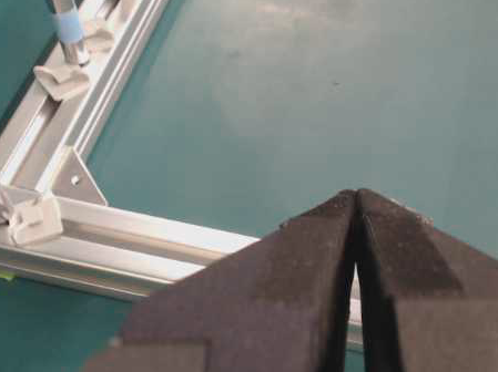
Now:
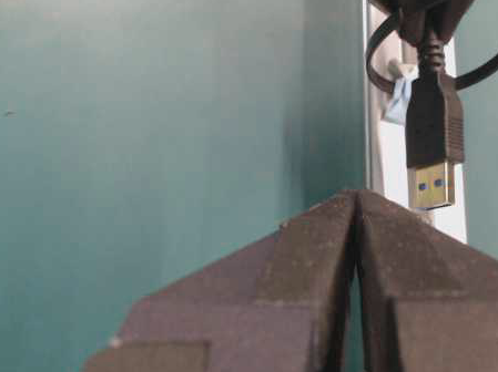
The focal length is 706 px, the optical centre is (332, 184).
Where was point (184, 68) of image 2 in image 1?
[448, 79]
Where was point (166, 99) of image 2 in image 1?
[435, 93]
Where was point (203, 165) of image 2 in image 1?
[456, 134]
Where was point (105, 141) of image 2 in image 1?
[395, 109]
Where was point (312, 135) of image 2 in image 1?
out of view
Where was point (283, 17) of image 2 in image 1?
out of view
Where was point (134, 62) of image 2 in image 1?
[416, 70]
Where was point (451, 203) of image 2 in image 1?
out of view
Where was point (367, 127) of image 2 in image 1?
out of view
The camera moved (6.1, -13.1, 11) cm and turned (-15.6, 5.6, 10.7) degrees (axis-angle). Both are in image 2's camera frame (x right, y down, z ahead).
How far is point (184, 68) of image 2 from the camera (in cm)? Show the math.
Match in image 1: (448, 79)
Lens distortion: small
Corrected for the turn = (448, 79) rotated by (15.6, -5.6, -10.7) degrees = (343, -143)
Parallax in y = -143 - 68 = -211 px
Pixels from centre = -143 - 184 = -327 px
Depth = (focal length * move down - pixels from centre * move ahead) / parallax = (706 * (-13.1) - (-327) * 11) / (-211) = (-9248.6 - (-3597)) / (-211) = -5651.6 / (-211) = 26.8 cm
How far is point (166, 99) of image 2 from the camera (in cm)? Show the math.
Match in image 1: (435, 93)
Lens distortion: small
Corrected for the turn = (435, 93) rotated by (15.6, -5.6, -10.7) degrees = (332, -125)
Parallax in y = -125 - 99 = -224 px
Pixels from centre = -125 - 184 = -309 px
Depth = (focal length * move down - pixels from centre * move ahead) / parallax = (706 * (-13.1) - (-309) * 11) / (-224) = (-9248.6 - (-3399)) / (-224) = -5849.6 / (-224) = 26.1 cm
